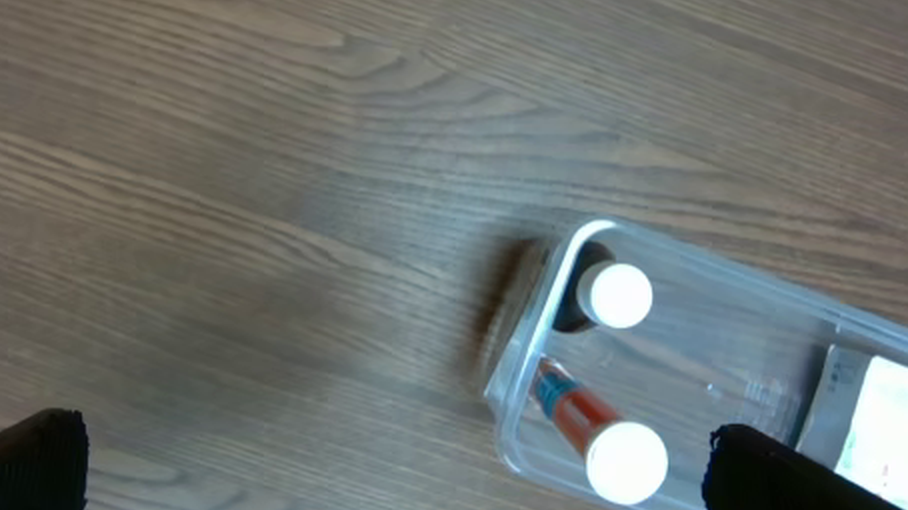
> How far must I push the gripper forward so the fingertips line up with the container at [719, 363]?
~26.6 cm
> Relative to my fingertips, how far to the side is the container at [719, 363]?
right 21.1 cm
